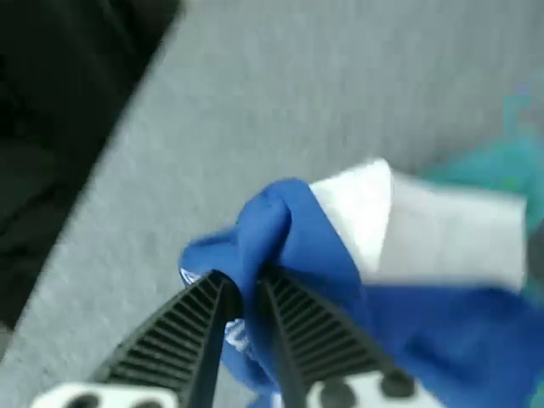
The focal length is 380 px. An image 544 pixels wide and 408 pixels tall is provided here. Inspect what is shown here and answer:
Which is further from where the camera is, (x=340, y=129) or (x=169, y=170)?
(x=169, y=170)

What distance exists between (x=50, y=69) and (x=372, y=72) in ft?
1.40

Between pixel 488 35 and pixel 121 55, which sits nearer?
pixel 488 35

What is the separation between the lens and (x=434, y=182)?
1.029ft

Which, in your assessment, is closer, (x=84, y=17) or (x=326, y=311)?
(x=326, y=311)

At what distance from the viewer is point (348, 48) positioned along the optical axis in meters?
0.38

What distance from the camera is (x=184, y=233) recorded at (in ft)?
1.19

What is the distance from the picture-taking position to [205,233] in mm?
356

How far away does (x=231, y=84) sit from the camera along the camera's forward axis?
1.315 ft

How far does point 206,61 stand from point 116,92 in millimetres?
160

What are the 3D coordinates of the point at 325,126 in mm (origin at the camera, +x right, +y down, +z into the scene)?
(51, -73, 357)

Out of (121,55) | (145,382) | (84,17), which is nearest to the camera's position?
(145,382)

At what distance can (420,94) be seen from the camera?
342mm

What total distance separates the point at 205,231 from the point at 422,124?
0.706ft

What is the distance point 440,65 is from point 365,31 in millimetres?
82

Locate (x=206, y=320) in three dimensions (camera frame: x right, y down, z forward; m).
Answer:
(-0.017, 0.031, 0.104)

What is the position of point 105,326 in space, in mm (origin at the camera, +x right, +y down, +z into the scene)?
(-153, 113, 358)

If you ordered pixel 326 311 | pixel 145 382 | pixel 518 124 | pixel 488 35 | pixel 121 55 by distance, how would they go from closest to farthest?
1. pixel 145 382
2. pixel 326 311
3. pixel 518 124
4. pixel 488 35
5. pixel 121 55

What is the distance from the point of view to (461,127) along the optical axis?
1.058ft

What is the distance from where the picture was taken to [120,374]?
3.14 inches

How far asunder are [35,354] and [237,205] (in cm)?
24.4

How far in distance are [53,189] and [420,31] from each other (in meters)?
0.66

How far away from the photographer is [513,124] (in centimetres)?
31.2
